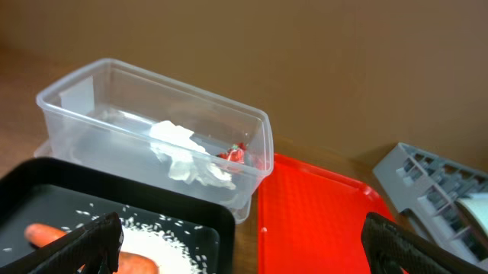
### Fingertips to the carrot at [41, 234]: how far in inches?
10.6

